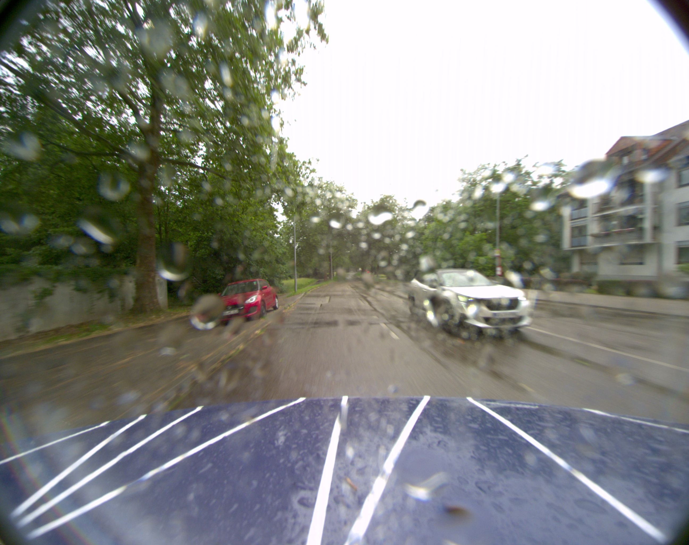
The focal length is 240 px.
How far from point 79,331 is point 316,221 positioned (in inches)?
1345

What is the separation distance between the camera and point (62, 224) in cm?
1529

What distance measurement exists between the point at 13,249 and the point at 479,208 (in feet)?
137

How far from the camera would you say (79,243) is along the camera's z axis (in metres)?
15.2

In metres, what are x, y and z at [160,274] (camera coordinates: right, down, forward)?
(-10.04, -0.05, 13.12)

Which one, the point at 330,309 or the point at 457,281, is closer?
the point at 457,281

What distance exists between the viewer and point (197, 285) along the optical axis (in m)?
20.8

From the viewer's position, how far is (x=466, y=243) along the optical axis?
25843 mm

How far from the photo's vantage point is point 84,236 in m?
14.7

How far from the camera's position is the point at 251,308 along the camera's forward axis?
25.6 ft

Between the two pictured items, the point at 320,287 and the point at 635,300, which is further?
the point at 320,287

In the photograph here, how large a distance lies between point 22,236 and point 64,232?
915 centimetres

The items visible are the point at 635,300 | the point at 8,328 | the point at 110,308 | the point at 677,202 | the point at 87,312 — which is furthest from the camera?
the point at 677,202

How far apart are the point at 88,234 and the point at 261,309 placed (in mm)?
16620

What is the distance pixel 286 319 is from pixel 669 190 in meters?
28.1

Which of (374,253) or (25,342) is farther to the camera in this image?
(374,253)

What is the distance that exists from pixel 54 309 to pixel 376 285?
22.8 meters

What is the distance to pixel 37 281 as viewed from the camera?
7710 millimetres

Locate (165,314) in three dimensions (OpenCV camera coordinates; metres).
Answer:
(-8.19, 1.76, 10.98)

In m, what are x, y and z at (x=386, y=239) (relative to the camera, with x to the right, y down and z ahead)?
(8.36, -7.14, 49.24)

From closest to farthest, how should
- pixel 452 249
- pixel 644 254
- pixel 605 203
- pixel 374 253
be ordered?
1. pixel 644 254
2. pixel 605 203
3. pixel 452 249
4. pixel 374 253

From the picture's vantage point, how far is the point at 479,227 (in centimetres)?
3255

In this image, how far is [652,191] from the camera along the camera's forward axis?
1842 cm
